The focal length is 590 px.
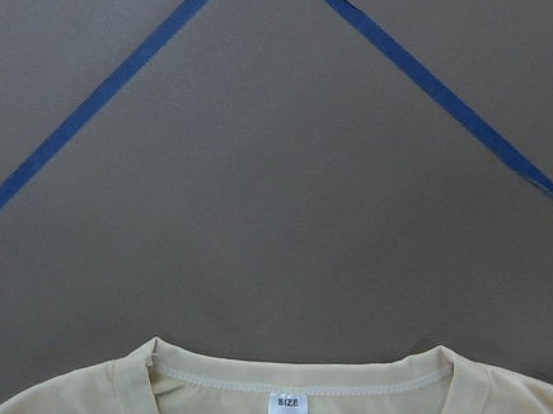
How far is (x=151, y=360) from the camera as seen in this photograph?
1.015 ft

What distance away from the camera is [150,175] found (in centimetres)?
32.5

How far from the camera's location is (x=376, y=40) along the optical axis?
333 millimetres

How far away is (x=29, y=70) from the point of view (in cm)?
33.6

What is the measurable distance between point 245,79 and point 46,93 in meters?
0.12

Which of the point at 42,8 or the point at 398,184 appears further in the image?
the point at 42,8

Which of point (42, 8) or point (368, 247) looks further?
point (42, 8)

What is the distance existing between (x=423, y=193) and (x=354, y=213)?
39 millimetres

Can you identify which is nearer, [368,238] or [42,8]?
[368,238]

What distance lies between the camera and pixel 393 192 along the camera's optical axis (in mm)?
320

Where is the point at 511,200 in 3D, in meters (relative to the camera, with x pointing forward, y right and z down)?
(0.317, 0.124, -0.003)

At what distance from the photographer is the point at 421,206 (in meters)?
0.32

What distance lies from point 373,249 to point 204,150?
107mm

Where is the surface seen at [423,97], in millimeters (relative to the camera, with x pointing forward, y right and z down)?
(327, 80, -60)

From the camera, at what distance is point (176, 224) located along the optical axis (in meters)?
0.32

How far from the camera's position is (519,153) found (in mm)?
321

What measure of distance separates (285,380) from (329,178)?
0.11m

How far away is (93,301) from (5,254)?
5.7cm

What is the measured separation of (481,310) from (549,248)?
0.05m

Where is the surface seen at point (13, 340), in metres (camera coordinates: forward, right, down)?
(0.312, -0.144, 0.073)

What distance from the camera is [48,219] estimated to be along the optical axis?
0.32 m
